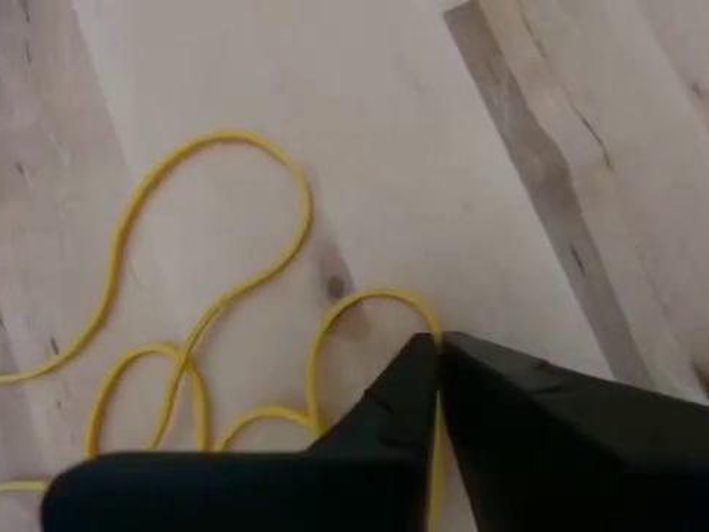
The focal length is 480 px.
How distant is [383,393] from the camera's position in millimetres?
69

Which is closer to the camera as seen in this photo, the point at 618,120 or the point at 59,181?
the point at 618,120

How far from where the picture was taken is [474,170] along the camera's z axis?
10.4 cm

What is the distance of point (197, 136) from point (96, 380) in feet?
0.203

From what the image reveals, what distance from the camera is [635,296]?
0.096 meters

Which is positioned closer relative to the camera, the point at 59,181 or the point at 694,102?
the point at 694,102

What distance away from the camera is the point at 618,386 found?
0.061 meters

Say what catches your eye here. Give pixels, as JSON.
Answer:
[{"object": "yellow rubber bands", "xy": [180, 370]}]

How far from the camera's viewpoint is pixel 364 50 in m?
0.111

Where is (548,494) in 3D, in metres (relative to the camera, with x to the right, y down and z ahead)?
(0.023, 0.027, 0.054)

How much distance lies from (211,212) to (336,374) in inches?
1.87

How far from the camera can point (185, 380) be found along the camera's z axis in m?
0.111

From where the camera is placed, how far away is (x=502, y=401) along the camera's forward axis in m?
0.066

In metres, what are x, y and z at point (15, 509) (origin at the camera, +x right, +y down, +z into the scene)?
(-0.078, 0.056, 0.115)

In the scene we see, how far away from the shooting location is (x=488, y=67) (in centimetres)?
10.6

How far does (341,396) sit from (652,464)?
0.074 m
